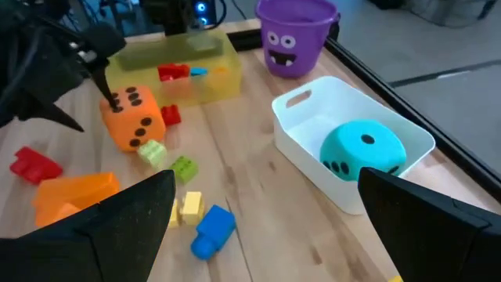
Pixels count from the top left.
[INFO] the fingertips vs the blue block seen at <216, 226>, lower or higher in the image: higher
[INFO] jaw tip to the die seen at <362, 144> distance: 24.5 cm
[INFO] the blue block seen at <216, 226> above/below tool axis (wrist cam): down 14.8 cm
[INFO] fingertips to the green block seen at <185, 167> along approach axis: 24.4 cm
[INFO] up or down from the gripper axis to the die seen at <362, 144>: down
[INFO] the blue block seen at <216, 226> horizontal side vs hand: left
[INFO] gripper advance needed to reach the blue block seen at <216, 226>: 15.1 cm
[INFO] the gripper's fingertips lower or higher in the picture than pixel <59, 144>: lower
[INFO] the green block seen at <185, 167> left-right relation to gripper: left
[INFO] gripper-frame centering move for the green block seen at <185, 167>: left 10.7 cm, down 11.6 cm
